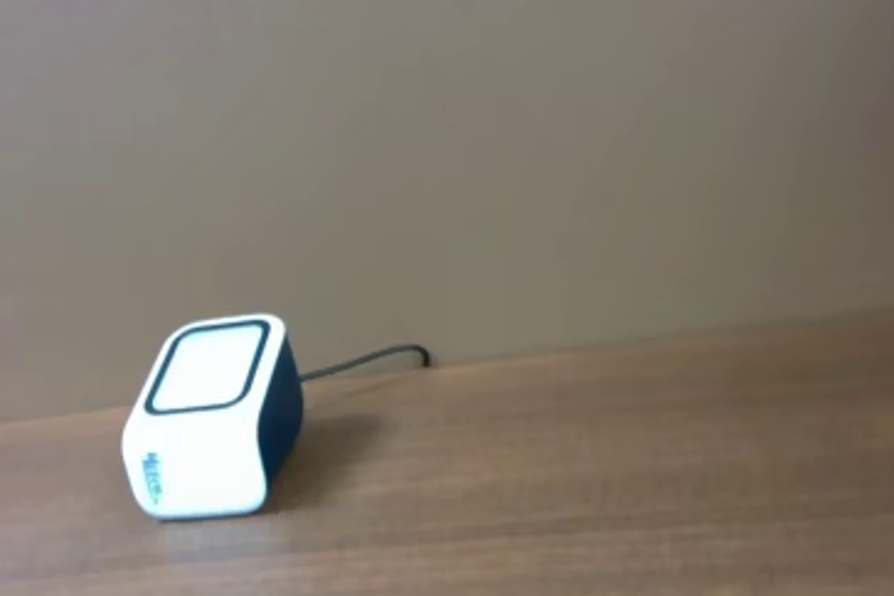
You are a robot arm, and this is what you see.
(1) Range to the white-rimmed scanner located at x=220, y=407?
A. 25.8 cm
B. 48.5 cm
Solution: B.
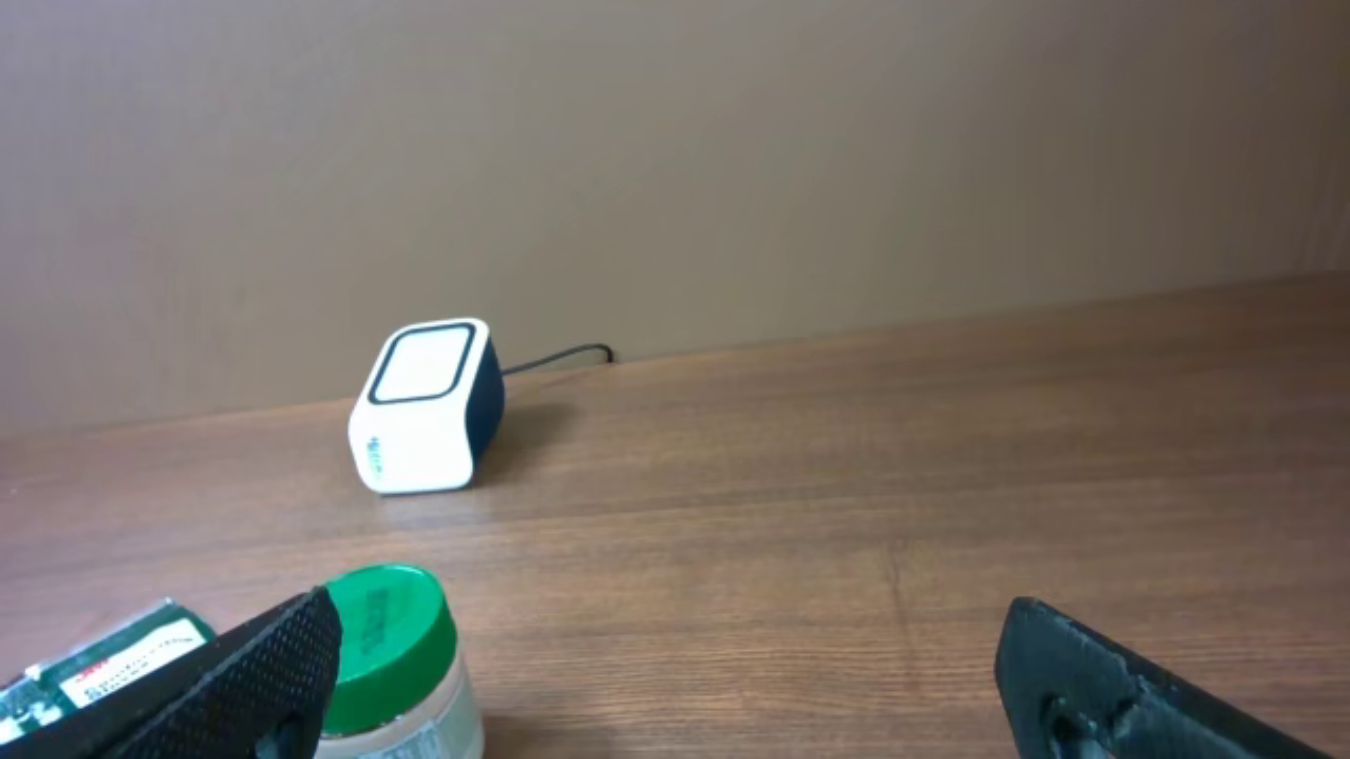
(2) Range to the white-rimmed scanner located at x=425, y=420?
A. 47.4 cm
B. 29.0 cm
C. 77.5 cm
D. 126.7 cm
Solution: A.
